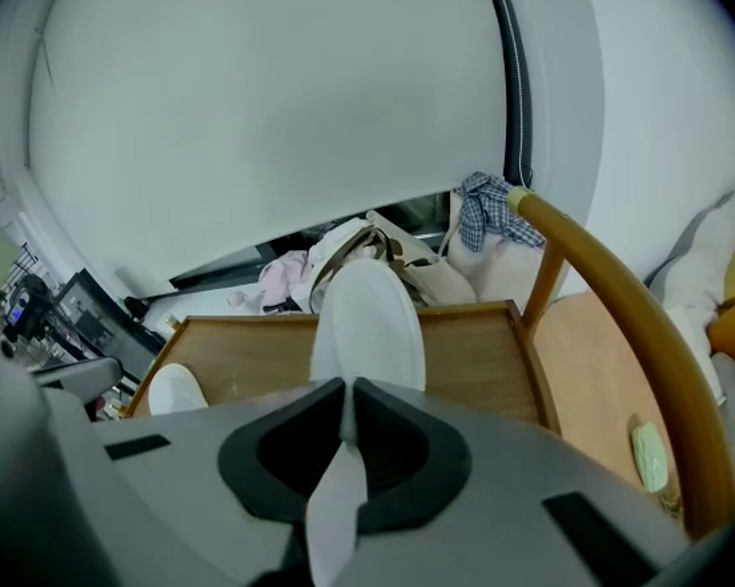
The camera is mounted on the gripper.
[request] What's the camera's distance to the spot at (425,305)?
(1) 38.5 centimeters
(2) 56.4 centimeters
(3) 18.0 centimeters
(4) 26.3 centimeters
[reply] 2
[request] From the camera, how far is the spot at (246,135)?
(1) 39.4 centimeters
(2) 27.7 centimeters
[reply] 1
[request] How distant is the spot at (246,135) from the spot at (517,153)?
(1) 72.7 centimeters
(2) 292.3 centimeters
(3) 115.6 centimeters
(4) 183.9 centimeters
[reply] 1
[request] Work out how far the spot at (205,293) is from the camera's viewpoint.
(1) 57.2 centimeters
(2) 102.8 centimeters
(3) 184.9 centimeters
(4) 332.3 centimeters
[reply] 2
